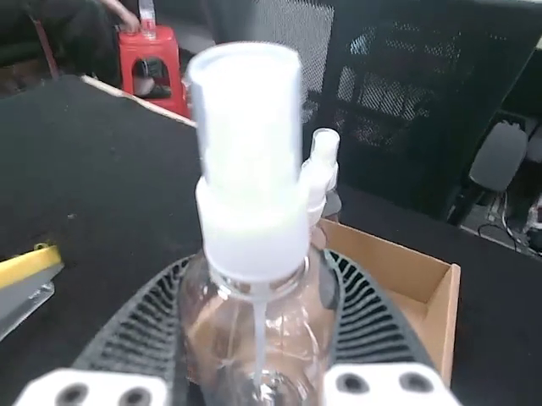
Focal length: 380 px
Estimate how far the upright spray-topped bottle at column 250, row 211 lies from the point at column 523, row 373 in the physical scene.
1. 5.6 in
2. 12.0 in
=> 2.
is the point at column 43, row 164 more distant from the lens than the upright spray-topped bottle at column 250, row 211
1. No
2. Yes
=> 2.
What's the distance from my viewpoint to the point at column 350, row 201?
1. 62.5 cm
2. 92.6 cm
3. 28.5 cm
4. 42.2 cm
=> 4.
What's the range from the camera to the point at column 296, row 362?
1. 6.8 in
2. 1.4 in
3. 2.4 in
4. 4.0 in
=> 4.
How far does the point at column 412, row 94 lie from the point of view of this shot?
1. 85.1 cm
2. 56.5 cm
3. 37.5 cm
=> 2.
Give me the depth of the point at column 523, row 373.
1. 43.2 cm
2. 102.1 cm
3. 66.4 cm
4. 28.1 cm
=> 4.
